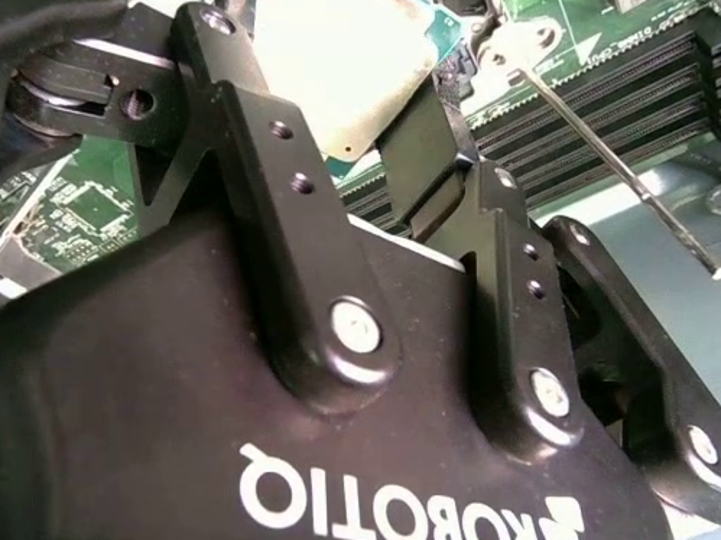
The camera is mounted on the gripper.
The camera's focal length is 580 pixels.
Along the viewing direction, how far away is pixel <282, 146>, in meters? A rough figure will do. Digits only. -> 0.09
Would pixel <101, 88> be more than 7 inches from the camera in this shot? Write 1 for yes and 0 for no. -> 0
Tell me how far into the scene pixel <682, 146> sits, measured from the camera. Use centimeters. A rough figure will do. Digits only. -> 18
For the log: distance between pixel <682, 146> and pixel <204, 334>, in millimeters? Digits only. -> 167
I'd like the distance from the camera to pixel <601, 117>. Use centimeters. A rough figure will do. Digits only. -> 17
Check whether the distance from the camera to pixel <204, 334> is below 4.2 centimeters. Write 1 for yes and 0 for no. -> 0
